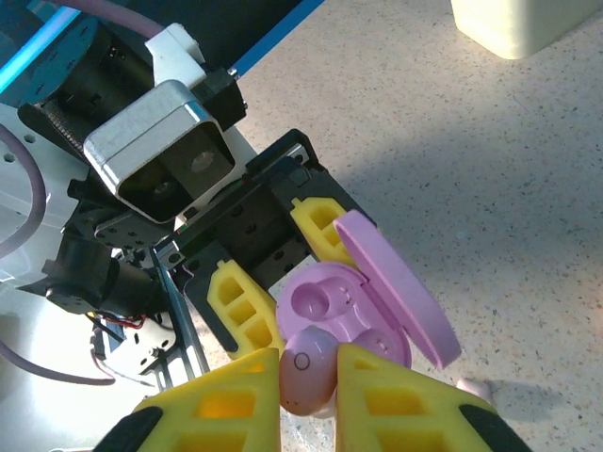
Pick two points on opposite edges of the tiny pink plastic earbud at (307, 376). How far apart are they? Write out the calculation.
True span ≈ 2.0 cm
Endpoints: (306, 415), (310, 326)
Span in pixels = sqrt((310 - 306)^2 + (415 - 326)^2) = 89 px
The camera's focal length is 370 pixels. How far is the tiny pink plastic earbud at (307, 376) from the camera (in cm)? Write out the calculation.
Depth = focal length * true span / span in pixels = 370 * 2.0 / 89 = 8.3 cm
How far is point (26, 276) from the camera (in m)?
0.332
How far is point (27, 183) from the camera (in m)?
0.236
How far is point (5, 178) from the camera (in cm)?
23.0
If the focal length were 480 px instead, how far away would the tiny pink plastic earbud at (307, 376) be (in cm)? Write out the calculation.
Depth = focal length * true span / span in pixels = 480 * 2.0 / 89 = 10.8 cm
